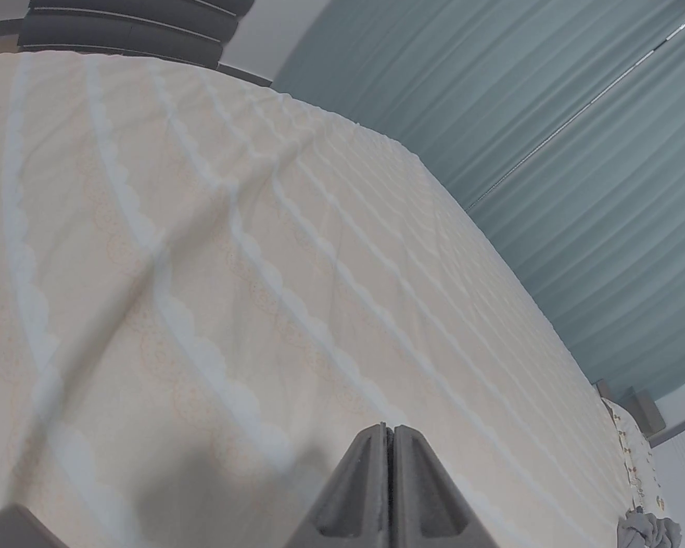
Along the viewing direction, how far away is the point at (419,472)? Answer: The camera is separated from the point at (419,472) by 6.2 centimeters.
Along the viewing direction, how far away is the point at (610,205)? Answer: The camera is separated from the point at (610,205) by 88.3 centimeters.
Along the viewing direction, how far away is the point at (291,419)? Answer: The camera is separated from the point at (291,419) by 13.9 centimeters.
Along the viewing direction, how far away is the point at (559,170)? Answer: The camera is separated from the point at (559,170) by 99.0 centimeters.
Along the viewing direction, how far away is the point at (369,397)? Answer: The camera is separated from the point at (369,397) by 17.9 centimeters.
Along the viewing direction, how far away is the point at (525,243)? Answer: The camera is separated from the point at (525,243) by 116.4 centimeters.
